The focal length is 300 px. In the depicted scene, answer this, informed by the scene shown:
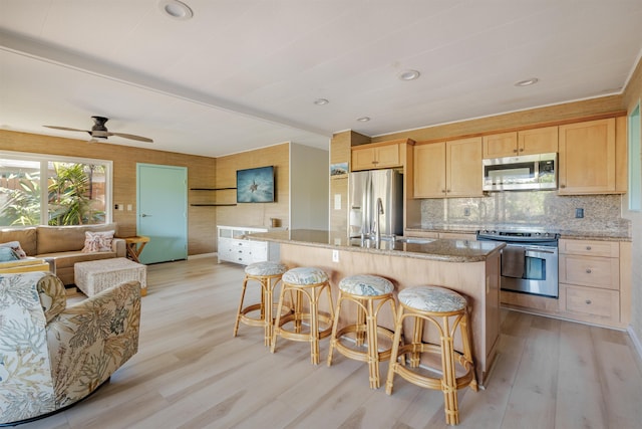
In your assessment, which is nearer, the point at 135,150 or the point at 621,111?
the point at 621,111

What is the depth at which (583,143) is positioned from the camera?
3197 millimetres

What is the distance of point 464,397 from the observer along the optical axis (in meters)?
1.89

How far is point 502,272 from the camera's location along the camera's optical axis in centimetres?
342

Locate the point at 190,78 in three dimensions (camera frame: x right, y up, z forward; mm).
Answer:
(-1243, 1286, 2846)

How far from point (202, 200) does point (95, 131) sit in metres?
3.22

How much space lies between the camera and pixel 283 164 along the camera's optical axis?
588 cm

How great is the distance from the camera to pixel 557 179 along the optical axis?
3.35 meters

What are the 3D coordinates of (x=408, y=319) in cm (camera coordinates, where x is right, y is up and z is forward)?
(68, -82, 233)

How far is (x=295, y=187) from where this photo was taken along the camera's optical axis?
5871 mm

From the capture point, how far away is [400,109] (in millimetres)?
3705

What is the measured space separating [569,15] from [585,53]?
0.70 m

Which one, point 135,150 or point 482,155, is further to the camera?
point 135,150

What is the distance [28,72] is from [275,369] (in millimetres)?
3347

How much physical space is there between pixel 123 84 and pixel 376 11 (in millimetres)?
2473

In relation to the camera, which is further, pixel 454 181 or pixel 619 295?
pixel 454 181

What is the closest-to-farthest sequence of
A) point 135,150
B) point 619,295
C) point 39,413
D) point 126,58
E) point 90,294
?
1. point 39,413
2. point 126,58
3. point 619,295
4. point 90,294
5. point 135,150

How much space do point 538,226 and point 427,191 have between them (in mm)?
1365

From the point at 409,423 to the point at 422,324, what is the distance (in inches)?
28.9

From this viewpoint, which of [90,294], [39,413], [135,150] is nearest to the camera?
[39,413]

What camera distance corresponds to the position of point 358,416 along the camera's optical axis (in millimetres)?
1708

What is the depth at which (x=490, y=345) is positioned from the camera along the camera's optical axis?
83.7 inches

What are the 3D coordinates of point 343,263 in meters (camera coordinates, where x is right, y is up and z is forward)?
(0.20, -0.43, 2.64)
